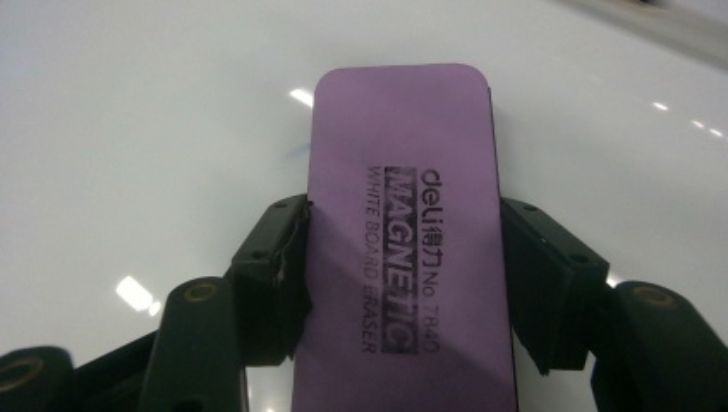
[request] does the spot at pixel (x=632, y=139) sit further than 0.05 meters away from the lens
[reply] Yes
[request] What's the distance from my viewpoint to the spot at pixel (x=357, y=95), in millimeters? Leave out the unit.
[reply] 94
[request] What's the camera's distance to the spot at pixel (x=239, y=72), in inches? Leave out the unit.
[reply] 5.9
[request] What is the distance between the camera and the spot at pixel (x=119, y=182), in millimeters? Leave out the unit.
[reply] 140
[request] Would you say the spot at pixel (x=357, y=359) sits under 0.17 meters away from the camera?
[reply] Yes
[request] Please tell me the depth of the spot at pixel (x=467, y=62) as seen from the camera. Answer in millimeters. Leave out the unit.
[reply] 140
